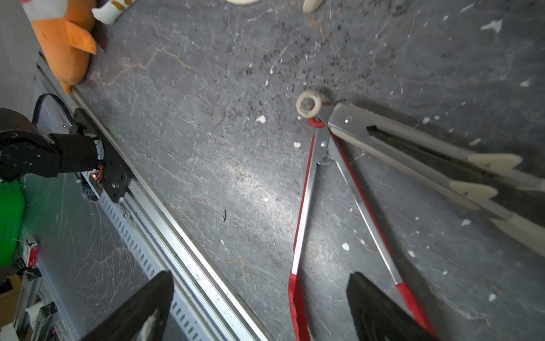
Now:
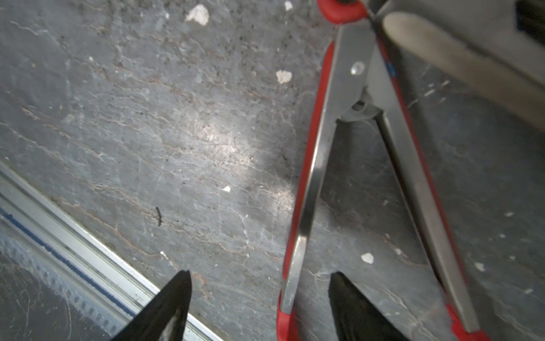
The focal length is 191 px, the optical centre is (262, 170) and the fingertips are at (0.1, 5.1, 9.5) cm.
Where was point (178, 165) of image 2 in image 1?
[241, 185]
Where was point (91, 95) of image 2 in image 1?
[205, 149]
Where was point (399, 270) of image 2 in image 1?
[365, 256]
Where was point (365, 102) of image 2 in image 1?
[328, 157]
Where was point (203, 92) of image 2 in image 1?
[259, 150]
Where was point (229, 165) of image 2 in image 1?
[268, 186]
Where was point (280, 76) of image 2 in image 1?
[295, 144]
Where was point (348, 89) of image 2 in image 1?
[320, 151]
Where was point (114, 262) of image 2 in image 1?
[189, 248]
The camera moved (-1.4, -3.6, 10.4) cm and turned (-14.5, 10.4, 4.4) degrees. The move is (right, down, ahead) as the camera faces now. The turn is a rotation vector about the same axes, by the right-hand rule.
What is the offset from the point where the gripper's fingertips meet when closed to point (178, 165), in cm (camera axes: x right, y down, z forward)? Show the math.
Match in image 1: (241, 185)
Lens distortion: small
Without the rotation = (241, 185) rotated by (14.5, -10.4, -4.4) degrees = (204, 139)
Shift in x = 204 - 178 = 26 px
Pixels from centre = 204 - 262 = -58 px
Depth = (focal length × move right - pixels from centre × move ahead) / shift = (191 × (-1.4) - (-58) × 10.4) / 26 = (-267.4 - (-603.2)) / 26 = 335.8 / 26 = 12.9 cm
Right of the camera = (x - centre x) × depth / focal length = (178 - 262) × 12.9 / 191 = -5.7 cm
Down from the camera = (y - centre y) × depth / focal length = (165 - 170) × 12.9 / 191 = -0.3 cm
Offset = (right, down, depth) - fingertips = (-5.7, -0.3, 12.9) - (0.1, 5.1, 9.5) = (-5.8, -5.4, 3.4) cm
Would the fingertips close on that exact spot? no
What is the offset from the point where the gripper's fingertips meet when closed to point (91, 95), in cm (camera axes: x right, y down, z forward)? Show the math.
Match in image 1: (205, 149)
Lens distortion: small
Without the rotation = (205, 149) rotated by (14.5, -10.4, -4.4) degrees = (156, 100)
Shift in x = 156 - 91 = 65 px
Pixels from centre = 156 - 262 = -106 px
Depth = (focal length × move right - pixels from centre × move ahead) / shift = (191 × (-1.4) - (-106) × 10.4) / 65 = (-267.4 - (-1102.4)) / 65 = 835 / 65 = 12.8 cm
Right of the camera ≈ -11.5 cm
Down from the camera ≈ -4.7 cm
Offset = (right, down, depth) - fingertips = (-11.5, -4.7, 12.8) - (0.1, 5.1, 9.5) = (-11.6, -9.8, 3.3) cm
Would the fingertips close on that exact spot? no
